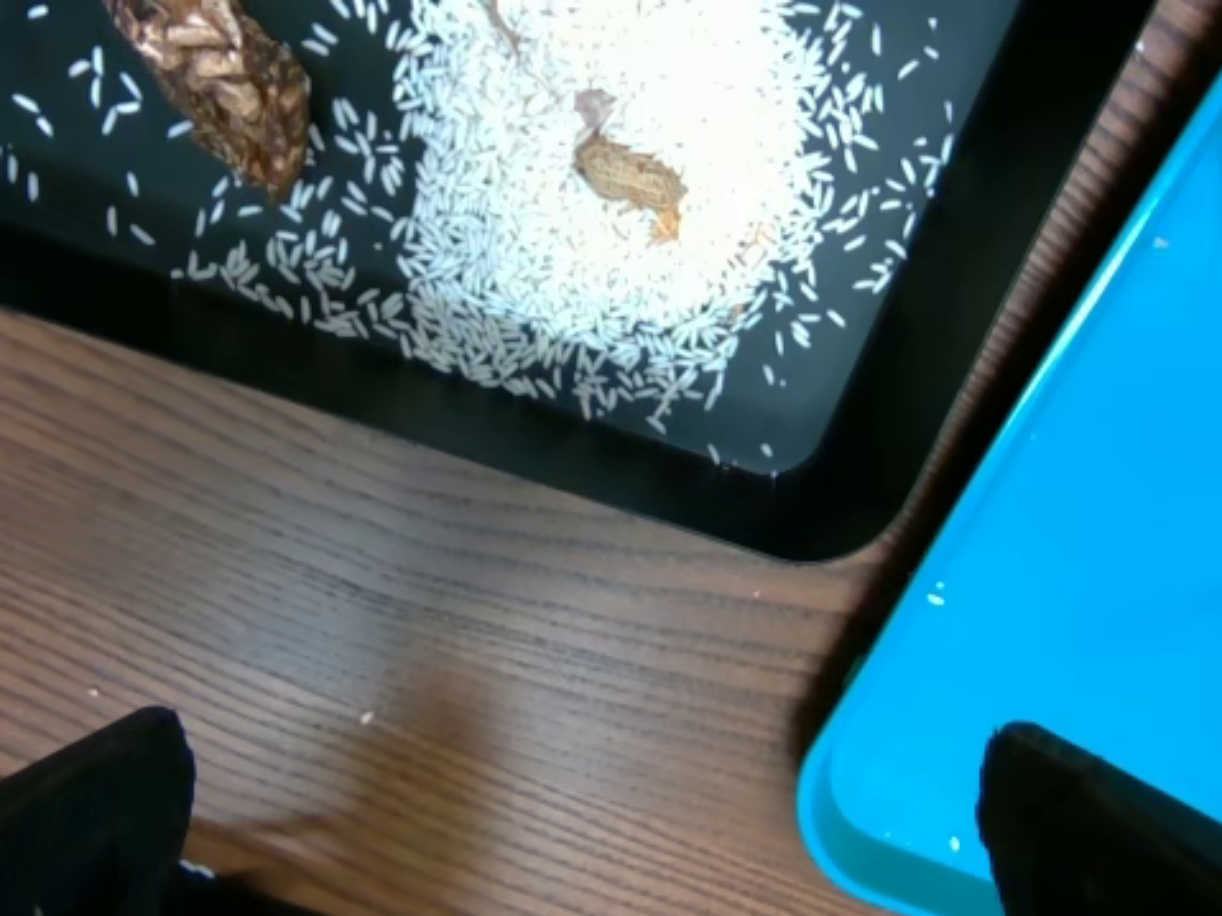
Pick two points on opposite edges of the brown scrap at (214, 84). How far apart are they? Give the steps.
Real size ≈ 2.7 cm
Edge pixels: (179, 109), (276, 43)
Size in the image = √((276 − 179)² + (109 − 43)²) = 117 px
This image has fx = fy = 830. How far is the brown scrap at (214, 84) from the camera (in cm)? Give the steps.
Depth = focal length × real size / size in the image = 830 × 2.7 / 117 = 19.2 cm
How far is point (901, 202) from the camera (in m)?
0.218
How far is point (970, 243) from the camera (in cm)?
20.4
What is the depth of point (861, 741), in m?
0.272
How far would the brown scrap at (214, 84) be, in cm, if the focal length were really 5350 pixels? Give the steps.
Depth = focal length × real size / size in the image = 5350 × 2.7 / 117 = 123.5 cm
